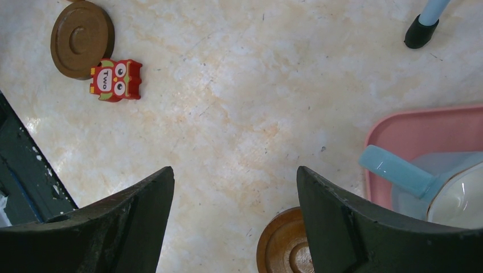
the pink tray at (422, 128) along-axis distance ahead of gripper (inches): 2.7
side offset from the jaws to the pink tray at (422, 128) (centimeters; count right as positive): 16.8
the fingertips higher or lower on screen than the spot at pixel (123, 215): higher
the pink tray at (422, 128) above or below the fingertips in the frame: above
